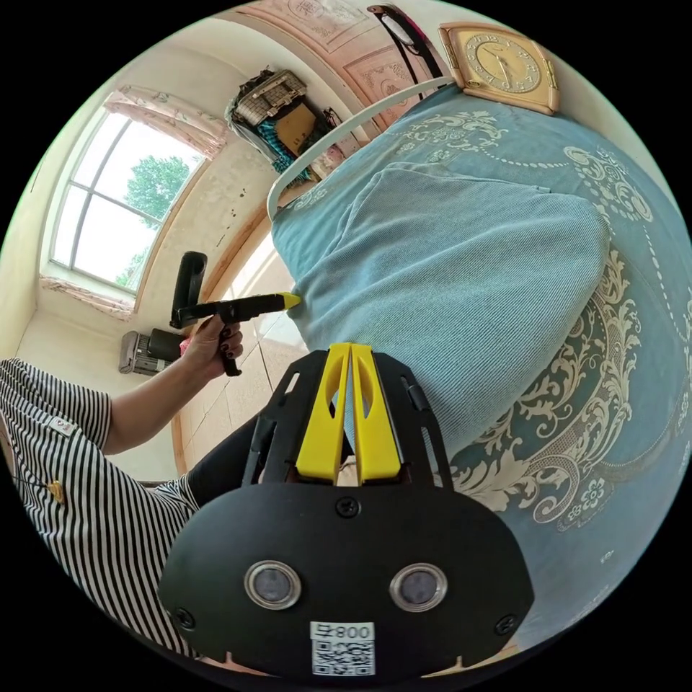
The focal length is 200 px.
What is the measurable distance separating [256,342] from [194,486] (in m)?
1.53

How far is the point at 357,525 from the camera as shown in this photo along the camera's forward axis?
40 millimetres

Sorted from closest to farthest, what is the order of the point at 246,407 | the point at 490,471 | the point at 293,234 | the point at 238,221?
the point at 490,471, the point at 293,234, the point at 246,407, the point at 238,221

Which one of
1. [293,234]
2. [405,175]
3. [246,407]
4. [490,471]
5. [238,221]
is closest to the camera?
[490,471]

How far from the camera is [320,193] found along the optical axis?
0.49 m

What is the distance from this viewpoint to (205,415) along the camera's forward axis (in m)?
2.06

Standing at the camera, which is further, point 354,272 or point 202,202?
point 202,202

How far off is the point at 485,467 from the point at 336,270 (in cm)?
33.8

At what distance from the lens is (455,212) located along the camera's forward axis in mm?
229

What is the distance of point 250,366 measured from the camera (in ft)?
5.45

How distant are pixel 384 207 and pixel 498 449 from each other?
374 millimetres

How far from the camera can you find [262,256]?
207.6cm

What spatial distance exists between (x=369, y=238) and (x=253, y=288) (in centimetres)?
206.7

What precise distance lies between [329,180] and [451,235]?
0.49 meters

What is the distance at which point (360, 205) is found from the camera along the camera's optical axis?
0.28 m

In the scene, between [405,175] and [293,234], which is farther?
[293,234]

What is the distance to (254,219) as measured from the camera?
7.773 feet

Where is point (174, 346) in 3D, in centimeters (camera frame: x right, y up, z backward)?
(-299.8, 11.5, -271.9)

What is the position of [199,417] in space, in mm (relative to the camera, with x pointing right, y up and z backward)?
(-1990, -856, -2175)

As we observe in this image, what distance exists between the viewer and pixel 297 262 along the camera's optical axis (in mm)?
456

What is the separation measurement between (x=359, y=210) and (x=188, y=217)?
9.891 ft

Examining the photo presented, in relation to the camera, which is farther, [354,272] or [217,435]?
[217,435]

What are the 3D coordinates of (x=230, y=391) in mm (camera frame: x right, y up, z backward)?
(-1175, -374, -1781)
